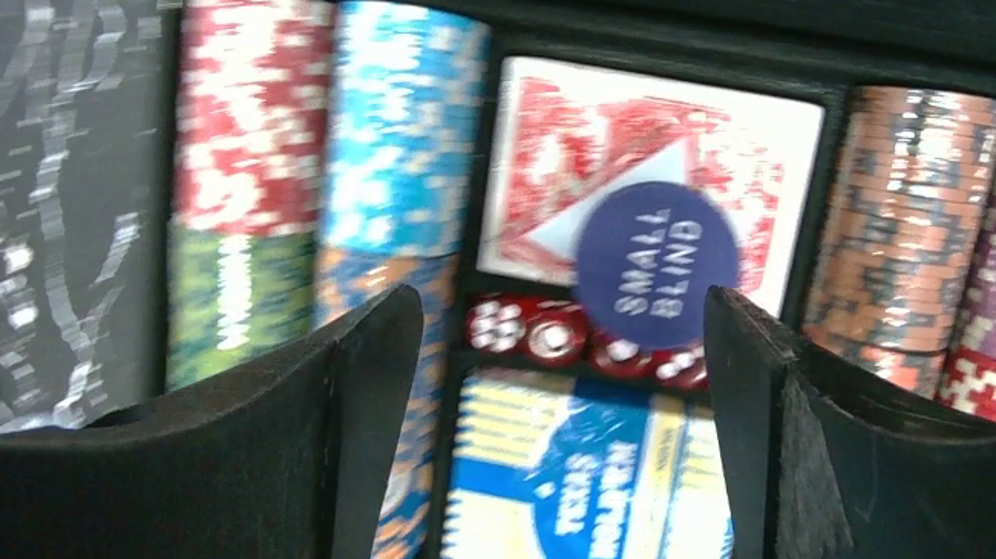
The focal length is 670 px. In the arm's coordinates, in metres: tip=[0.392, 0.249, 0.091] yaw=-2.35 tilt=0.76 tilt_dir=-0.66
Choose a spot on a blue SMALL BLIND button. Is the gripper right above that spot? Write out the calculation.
Blue SMALL BLIND button: at (656, 264)
Where the gripper would land: (579, 266)
Error right in the picture: about 0.022 m
Error up in the picture: about 0.001 m
Picture right, in the arm's axes = (cos(yaw), sin(yaw)) = (cos(-2.35), sin(-2.35)) = (-0.703, -0.711)
Picture up, in the arm's axes = (-sin(yaw), cos(yaw)) = (0.711, -0.703)
Move = error right * picture right + error up * picture up = 0.022 * (-0.703, -0.711) + 0.001 * (0.711, -0.703) = (-0.015, -0.016) m
New position = tip + move = (0.392, 0.249) + (-0.015, -0.016) = (0.377, 0.233) m
Distance to move = sqrt((-0.015)^2 + (-0.016)^2) = 0.022 m
Lined up (within 0.02 m)? 0.022 >= 0.02, so no
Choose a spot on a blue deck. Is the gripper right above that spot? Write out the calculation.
Blue deck: at (586, 460)
Where the gripper would land: (579, 266)
Error right in the picture: about 0.000 m
Error up in the picture: about -0.063 m
Picture right, in the arm's axes = (cos(yaw), sin(yaw)) = (cos(-2.35), sin(-2.35)) = (-0.703, -0.711)
Picture up, in the arm's axes = (-sin(yaw), cos(yaw)) = (0.711, -0.703)
Move = error right * picture right + error up * picture up = 0.000 * (-0.703, -0.711) + (-0.063) * (0.711, -0.703) = (-0.045, 0.044) m
New position = tip + move = (0.392, 0.249) + (-0.045, 0.044) = (0.347, 0.293) m
Distance to move = sqrt((-0.045)^2 + 0.044^2) = 0.063 m
Lined up (within 0.02 m)? 0.063 >= 0.02, so no
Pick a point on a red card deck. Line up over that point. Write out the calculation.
Red card deck: at (555, 153)
Where the gripper would land: (579, 266)
Error right in the picture: about -0.008 m
Error up in the picture: about 0.031 m
Picture right, in the arm's axes = (cos(yaw), sin(yaw)) = (cos(-2.35), sin(-2.35)) = (-0.703, -0.711)
Picture up, in the arm's axes = (-sin(yaw), cos(yaw)) = (0.711, -0.703)
Move = error right * picture right + error up * picture up = -0.008 * (-0.703, -0.711) + 0.031 * (0.711, -0.703) = (0.028, -0.016) m
New position = tip + move = (0.392, 0.249) + (0.028, -0.016) = (0.420, 0.233) m
Distance to move = sqrt(0.028^2 + (-0.016)^2) = 0.032 m
Lined up to begin with (within 0.02 m)? 0.032 >= 0.02, so no
